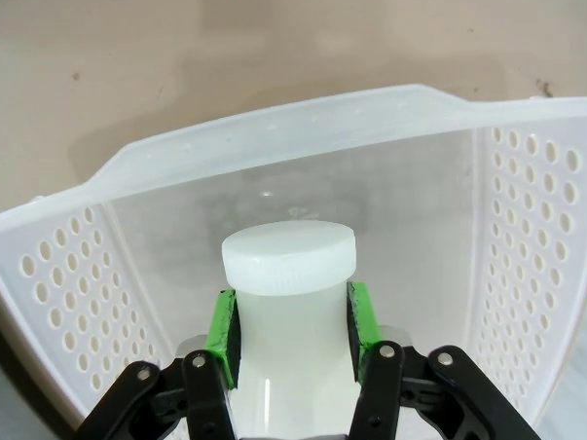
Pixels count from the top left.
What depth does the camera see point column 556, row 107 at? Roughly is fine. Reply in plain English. Depth: 3in.
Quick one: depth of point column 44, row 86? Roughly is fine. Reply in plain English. 5in, roughly.
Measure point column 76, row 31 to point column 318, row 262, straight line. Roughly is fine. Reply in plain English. About 6in.
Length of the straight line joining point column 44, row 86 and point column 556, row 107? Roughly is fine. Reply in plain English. My estimate is 8in.
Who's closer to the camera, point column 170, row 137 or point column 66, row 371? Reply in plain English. I'd say point column 170, row 137.
